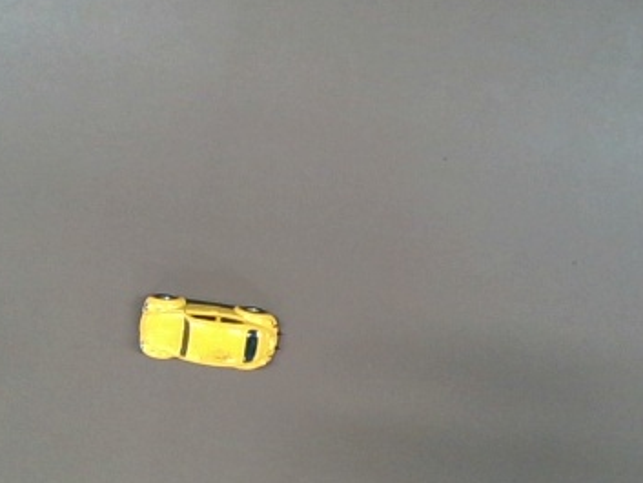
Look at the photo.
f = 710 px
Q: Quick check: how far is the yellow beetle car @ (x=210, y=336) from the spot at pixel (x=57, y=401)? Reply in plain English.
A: The distance is about 14.9 cm.
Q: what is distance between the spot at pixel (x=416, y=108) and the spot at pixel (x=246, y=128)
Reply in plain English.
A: About 12.7 cm, straight-line.
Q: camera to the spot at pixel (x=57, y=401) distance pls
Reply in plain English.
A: 55.2 cm.
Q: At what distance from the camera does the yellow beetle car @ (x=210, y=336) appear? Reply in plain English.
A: That's 51.9 cm.
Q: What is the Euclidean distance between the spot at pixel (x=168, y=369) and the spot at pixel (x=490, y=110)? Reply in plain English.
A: It comes to 31.8 cm.
